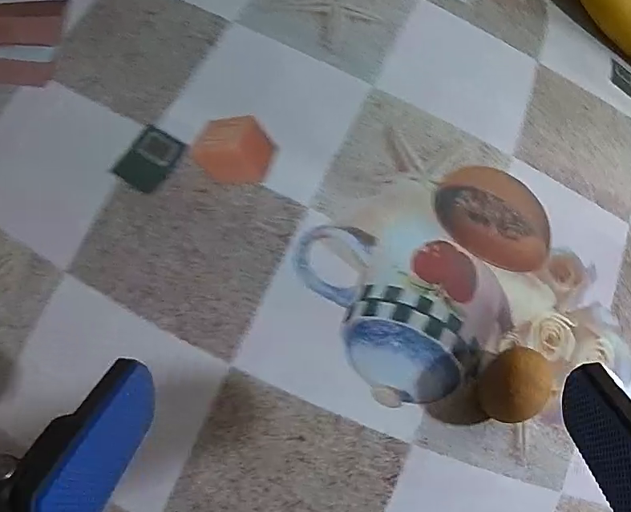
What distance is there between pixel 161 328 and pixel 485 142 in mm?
148

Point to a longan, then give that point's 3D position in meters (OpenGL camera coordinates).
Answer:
[515, 385], at (0.065, -0.044, -0.150)

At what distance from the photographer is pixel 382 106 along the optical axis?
194 millimetres

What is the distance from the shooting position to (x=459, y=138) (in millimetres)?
195

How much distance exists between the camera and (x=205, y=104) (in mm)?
184

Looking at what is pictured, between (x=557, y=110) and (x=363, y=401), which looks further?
(x=557, y=110)

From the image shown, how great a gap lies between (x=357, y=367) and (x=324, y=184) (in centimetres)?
6.7

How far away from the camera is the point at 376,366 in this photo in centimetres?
16.6

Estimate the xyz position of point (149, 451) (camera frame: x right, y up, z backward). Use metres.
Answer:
(-0.055, -0.064, -0.147)

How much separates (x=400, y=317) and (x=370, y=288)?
0.049 feet

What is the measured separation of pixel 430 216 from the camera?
7.24 inches

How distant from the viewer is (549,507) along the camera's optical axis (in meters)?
0.157

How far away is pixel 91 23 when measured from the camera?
7.34 inches

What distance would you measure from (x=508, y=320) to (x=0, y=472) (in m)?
0.169

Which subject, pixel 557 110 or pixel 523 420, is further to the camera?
pixel 557 110

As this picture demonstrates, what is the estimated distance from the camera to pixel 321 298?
0.170 meters

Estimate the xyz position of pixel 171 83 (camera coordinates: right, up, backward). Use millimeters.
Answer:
(-59, 68, -184)

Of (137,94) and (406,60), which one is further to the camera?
(406,60)
